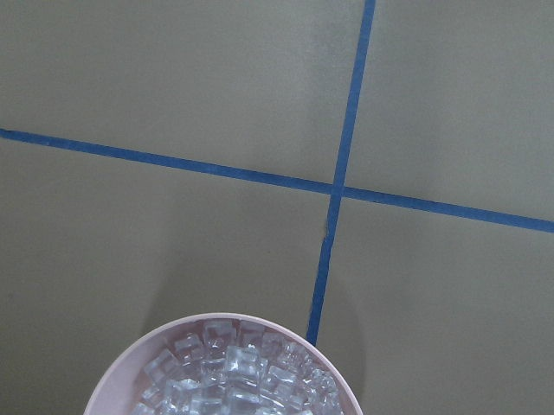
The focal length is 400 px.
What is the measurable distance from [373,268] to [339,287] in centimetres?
3.5

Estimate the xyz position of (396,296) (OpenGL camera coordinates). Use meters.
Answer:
(0.107, -0.081, -0.362)

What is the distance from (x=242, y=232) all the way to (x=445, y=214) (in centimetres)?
18.7

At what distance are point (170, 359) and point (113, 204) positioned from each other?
0.16m

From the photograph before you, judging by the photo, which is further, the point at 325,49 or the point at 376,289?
the point at 325,49

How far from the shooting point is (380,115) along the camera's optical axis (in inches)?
14.95

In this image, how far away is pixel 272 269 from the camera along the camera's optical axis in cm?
37.1

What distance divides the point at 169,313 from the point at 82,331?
0.279 feet

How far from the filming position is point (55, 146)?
39.8cm

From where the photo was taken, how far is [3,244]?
0.39m

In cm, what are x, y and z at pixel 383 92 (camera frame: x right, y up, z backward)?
(10.0, 10.9, -38.2)

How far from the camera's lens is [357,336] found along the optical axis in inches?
14.17

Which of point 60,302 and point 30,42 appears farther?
point 30,42

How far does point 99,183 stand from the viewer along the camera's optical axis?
0.39m

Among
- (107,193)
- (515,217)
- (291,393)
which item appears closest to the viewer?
(291,393)

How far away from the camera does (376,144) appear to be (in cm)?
37.7

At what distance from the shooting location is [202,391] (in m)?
0.31

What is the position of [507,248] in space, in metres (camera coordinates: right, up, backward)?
(0.207, -0.038, -0.360)

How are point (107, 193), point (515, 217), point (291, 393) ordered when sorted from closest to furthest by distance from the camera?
point (291, 393) < point (515, 217) < point (107, 193)

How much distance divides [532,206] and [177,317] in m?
0.34

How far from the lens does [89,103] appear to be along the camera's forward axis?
401 mm

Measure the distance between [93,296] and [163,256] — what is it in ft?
0.25
